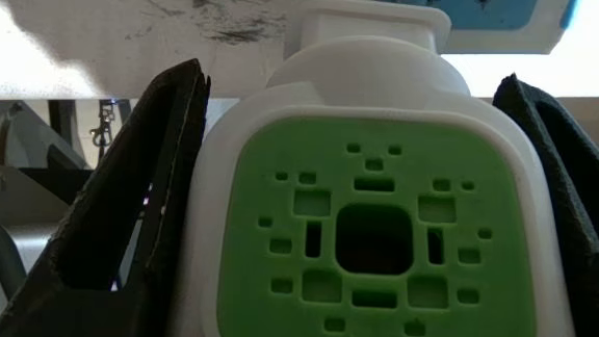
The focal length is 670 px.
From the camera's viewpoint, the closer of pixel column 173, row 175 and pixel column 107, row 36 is pixel column 173, row 175.
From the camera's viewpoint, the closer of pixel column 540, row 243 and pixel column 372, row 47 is pixel column 540, row 243.
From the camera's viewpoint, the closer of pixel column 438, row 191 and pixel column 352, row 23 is pixel column 438, row 191.
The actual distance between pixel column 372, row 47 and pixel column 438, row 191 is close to 29 mm.
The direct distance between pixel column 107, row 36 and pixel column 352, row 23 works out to 70 mm.
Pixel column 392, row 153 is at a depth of 86 mm.
